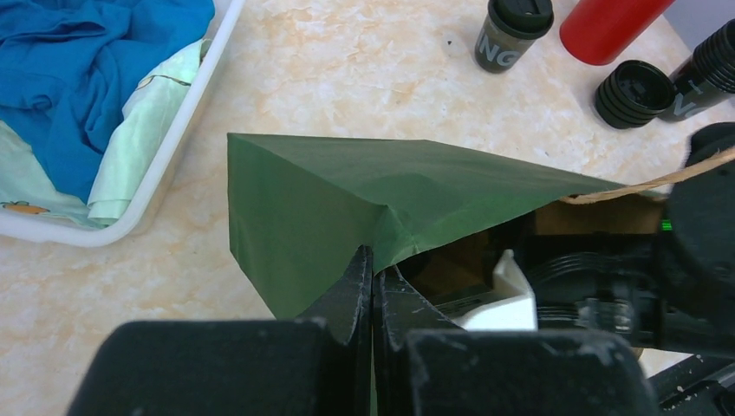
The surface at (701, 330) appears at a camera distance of 15.5cm.
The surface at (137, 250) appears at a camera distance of 40.8cm.
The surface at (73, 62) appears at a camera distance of 37.4cm.
